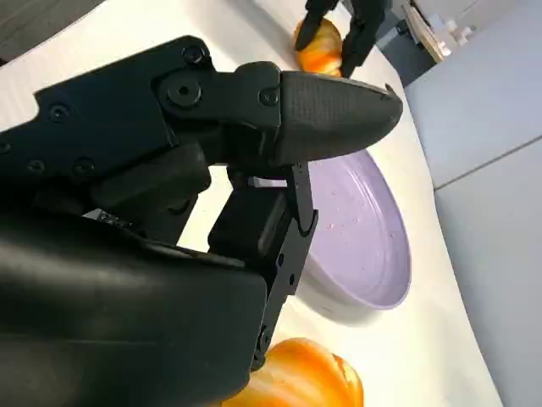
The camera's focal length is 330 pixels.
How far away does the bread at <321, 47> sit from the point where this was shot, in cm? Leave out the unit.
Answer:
40.1
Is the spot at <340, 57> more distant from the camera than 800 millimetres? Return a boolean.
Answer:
False
